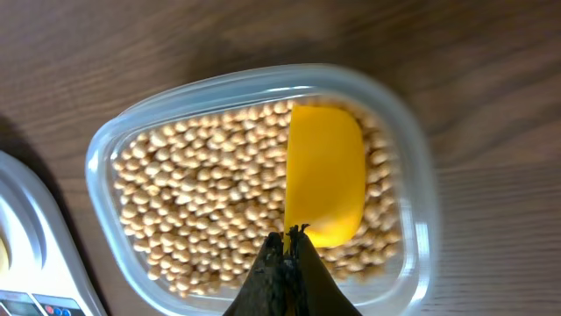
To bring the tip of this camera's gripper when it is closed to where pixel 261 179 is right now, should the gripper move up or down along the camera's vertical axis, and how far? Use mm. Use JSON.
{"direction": "up", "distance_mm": 23}

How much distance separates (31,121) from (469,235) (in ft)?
1.16

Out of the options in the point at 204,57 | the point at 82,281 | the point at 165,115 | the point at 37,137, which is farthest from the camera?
the point at 82,281

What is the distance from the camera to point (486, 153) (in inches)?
5.97

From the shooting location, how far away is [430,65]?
0.483 feet

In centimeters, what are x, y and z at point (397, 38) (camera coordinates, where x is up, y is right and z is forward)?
(6.2, 6.3, 14.8)

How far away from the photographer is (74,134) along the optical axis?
0.24 metres

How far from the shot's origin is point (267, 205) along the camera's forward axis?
5.88 inches

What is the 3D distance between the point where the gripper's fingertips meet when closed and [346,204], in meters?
0.04

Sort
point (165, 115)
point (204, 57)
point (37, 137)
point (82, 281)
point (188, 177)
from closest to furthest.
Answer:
point (165, 115) < point (188, 177) < point (204, 57) < point (37, 137) < point (82, 281)

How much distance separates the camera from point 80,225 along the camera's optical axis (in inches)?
10.91

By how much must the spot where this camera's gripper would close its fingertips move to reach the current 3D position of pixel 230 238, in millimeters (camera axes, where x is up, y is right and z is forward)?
(-10, -26, 61)

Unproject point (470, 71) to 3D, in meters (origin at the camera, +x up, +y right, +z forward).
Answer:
(0.043, 0.098, 0.143)

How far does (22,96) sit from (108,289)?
20.3 centimetres

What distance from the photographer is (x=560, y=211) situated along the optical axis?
149 millimetres

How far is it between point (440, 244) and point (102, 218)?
0.20m

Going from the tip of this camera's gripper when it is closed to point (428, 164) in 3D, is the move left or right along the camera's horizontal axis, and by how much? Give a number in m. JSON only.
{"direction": "right", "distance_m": 0.086}

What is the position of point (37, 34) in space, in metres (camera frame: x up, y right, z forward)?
(0.095, -0.189, 0.221)

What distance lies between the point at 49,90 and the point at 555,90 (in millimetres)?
339

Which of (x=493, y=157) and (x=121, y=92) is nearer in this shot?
(x=493, y=157)

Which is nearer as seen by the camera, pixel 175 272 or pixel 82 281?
pixel 175 272

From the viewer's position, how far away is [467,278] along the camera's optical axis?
0.577 ft

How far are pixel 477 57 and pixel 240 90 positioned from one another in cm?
12.0

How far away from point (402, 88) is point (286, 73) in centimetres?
8.2

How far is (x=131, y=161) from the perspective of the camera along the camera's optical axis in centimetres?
14.7

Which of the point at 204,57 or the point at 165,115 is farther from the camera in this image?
the point at 204,57

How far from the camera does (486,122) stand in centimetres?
14.7
